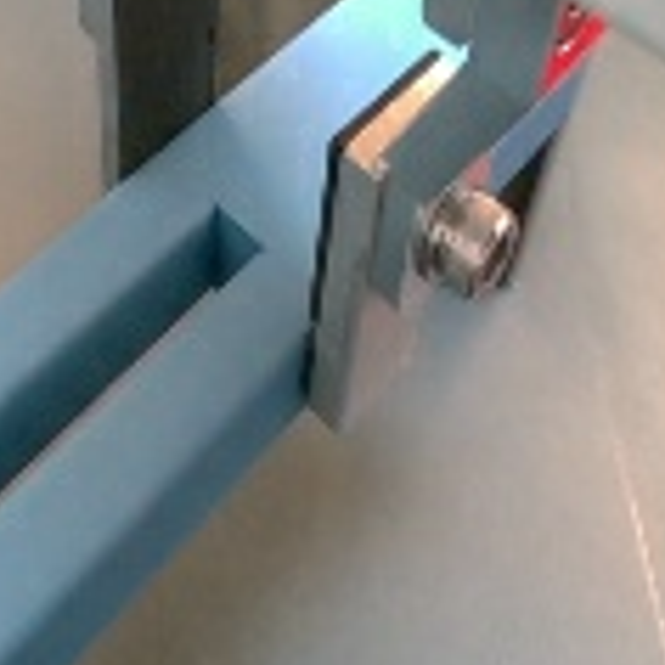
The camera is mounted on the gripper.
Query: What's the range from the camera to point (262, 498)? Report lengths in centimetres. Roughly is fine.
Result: 24
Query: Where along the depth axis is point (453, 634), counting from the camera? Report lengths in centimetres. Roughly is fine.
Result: 23
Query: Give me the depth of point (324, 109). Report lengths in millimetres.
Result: 169
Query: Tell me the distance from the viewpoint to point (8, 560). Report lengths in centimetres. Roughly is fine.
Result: 11
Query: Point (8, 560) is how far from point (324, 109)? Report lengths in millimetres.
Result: 88
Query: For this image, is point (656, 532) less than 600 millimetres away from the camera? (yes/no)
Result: yes
